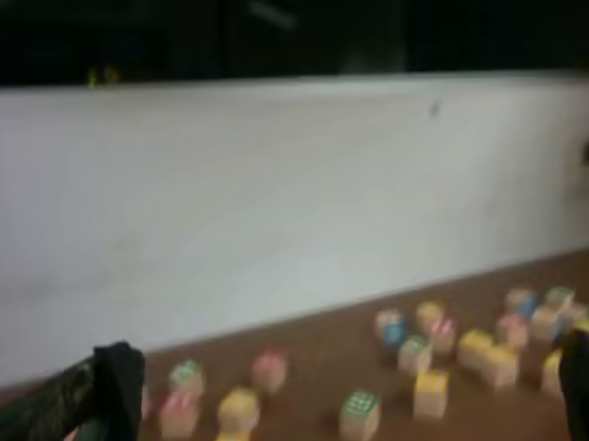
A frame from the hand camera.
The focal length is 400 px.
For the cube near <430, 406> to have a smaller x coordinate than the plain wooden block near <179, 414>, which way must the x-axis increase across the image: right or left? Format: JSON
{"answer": "left"}
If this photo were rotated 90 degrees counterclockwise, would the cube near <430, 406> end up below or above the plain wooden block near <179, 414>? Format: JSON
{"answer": "above"}
